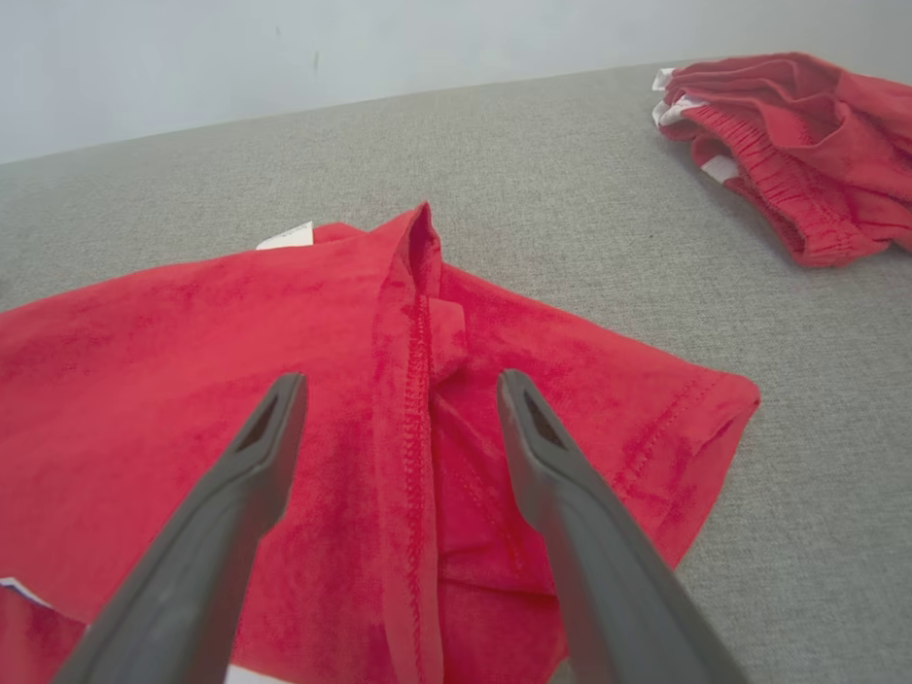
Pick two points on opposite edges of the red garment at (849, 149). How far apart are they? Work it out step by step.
Physical size ≈ 6.9 cm
Opposite edges: (849, 73), (849, 261)
Apparent size = 261 − 73 = 188 px
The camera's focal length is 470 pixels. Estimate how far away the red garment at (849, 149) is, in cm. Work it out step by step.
Distance from the camera = focal length × physical size / apparent size = 470 × 6.9 / 188 = 17.2 cm
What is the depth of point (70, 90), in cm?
54.5
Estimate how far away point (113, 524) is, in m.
0.156
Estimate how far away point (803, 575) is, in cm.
13.3
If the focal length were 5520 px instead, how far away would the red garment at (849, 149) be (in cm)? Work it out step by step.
Distance from the camera = focal length × physical size / apparent size = 5520 × 6.9 / 188 = 202.6 cm
